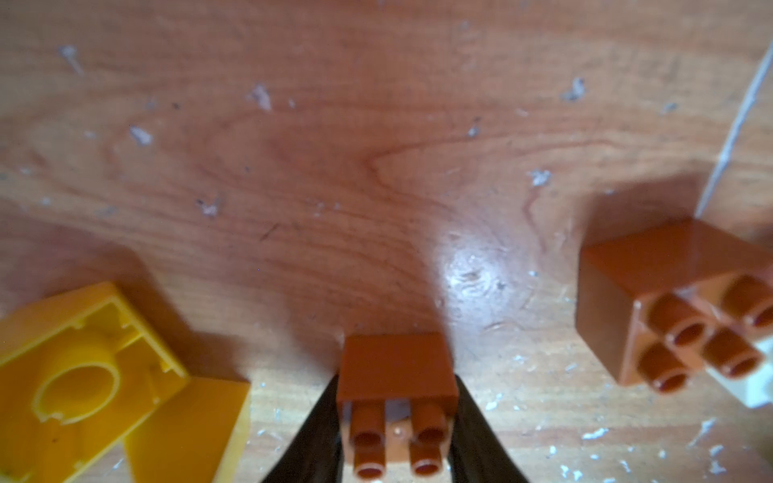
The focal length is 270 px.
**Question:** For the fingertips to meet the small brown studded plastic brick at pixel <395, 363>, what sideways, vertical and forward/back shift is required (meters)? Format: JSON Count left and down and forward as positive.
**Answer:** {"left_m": -0.001, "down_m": -0.021, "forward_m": -0.008}

